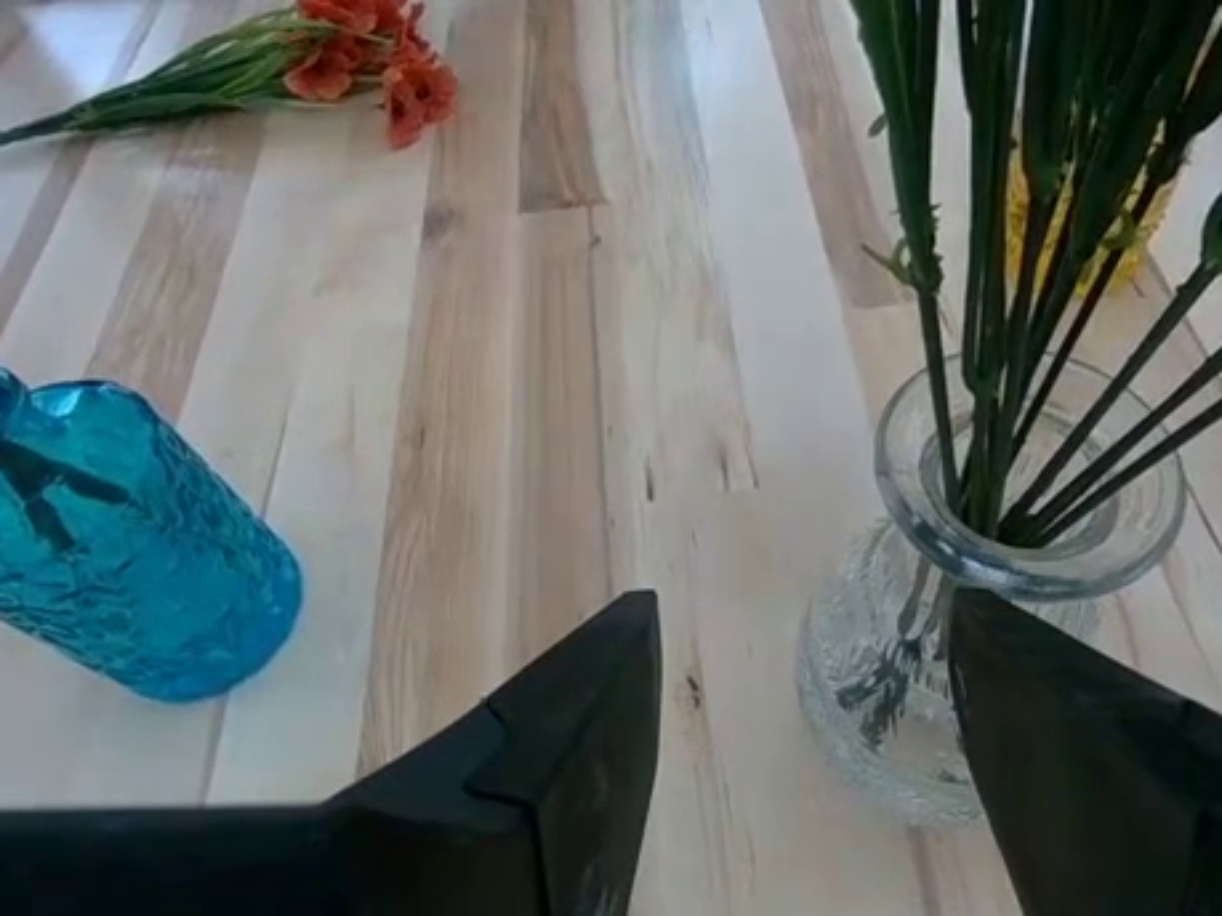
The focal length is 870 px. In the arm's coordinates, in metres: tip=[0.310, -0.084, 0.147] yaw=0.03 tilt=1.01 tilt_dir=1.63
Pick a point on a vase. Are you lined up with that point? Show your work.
Vase: pixel (70, 520)
Where the gripper would land if it went straight down: (789, 903)
Gap right in the picture ≈ -0.172 m
Gap up in the picture ≈ 0.066 m
Picture right, in the arm's axes = (cos(yaw), sin(yaw)) = (cos(0.03), sin(0.03)) = (1.000, 0.030)
Picture up, in the arm's axes = (-sin(yaw), cos(yaw)) = (-0.030, 1.000)
Move = gap right × picture right + gap up × picture up = -0.172 × (1.000, 0.030) + 0.066 × (-0.030, 1.000) = (-0.174, 0.061) m
New position = tip + move = (0.310, -0.084) + (-0.174, 0.061) = (0.136, -0.023) m
Distance to move = √((-0.174)² + 0.061²) = 0.184 m
Lined up (within 0.02 m)? 0.184 ≥ 0.02, so no
